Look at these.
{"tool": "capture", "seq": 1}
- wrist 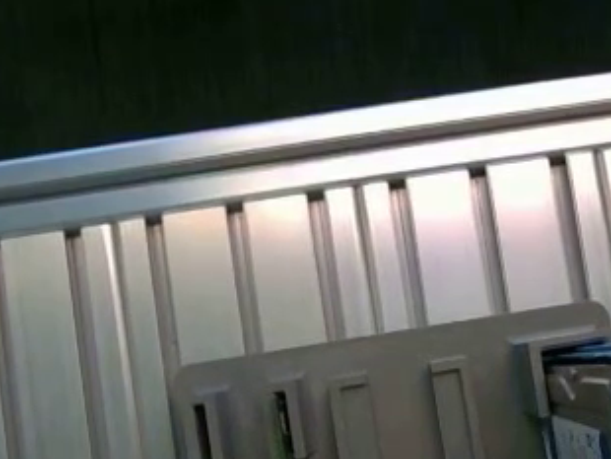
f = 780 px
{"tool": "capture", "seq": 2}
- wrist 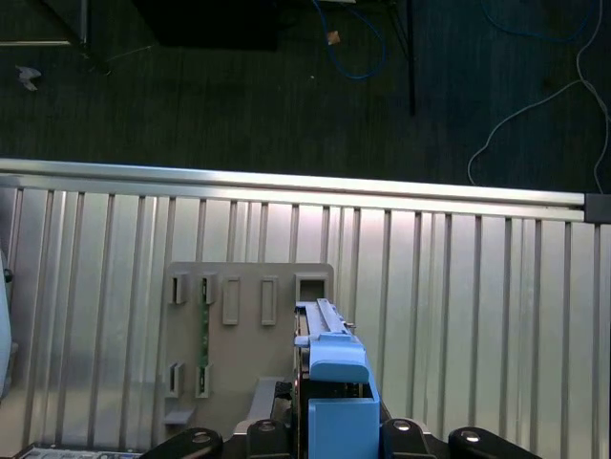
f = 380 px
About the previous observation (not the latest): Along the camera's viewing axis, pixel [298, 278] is 0.378 m out.
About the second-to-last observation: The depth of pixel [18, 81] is 1.340 m.
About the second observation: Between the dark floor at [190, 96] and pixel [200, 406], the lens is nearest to pixel [200, 406].
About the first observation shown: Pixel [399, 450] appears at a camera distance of 0.349 m.
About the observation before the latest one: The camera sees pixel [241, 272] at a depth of 0.384 m.
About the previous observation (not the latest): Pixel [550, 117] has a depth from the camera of 0.381 m.
